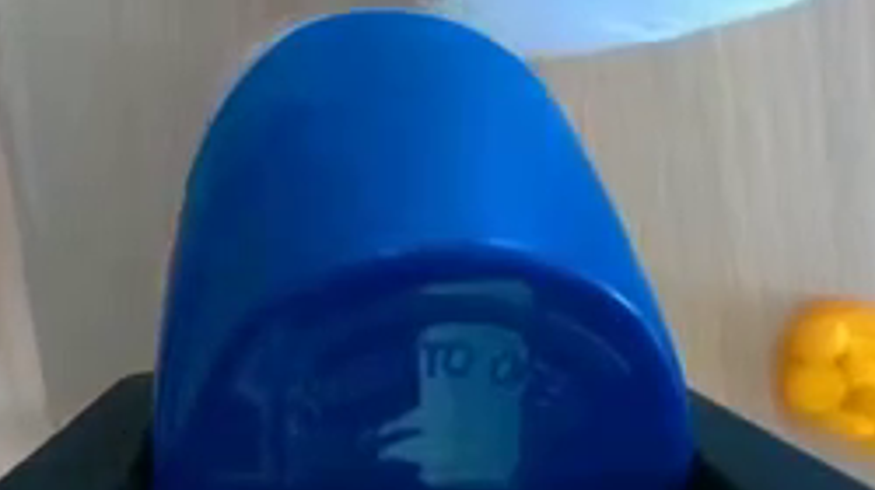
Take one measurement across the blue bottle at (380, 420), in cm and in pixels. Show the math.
Actual size ≈ 3.7 cm
Edges: (159, 420), (684, 420)
Apparent size = 684 − 159 = 525 px
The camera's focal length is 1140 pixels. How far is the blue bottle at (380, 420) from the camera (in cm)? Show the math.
Depth = focal length × actual size ÷ apparent size = 1140 × 3.7 ÷ 525 = 8.0 cm
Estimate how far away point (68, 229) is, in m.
0.163
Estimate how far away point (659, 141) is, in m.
0.176
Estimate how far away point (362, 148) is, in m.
0.089
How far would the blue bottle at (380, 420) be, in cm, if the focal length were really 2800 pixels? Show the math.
Depth = focal length × actual size ÷ apparent size = 2800 × 3.7 ÷ 525 = 19.7 cm
